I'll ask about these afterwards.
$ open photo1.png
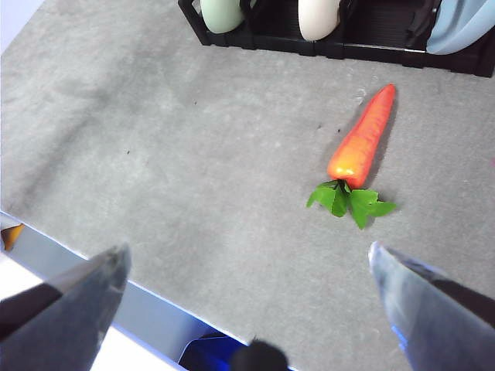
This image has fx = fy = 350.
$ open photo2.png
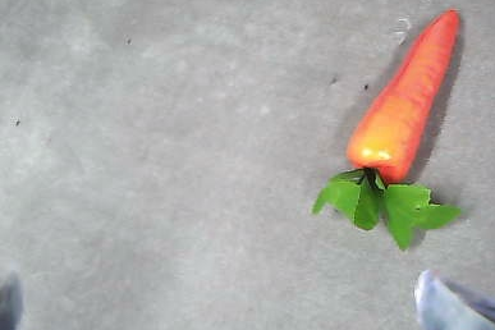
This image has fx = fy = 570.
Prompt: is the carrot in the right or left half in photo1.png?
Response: right

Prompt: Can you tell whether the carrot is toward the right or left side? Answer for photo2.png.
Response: right

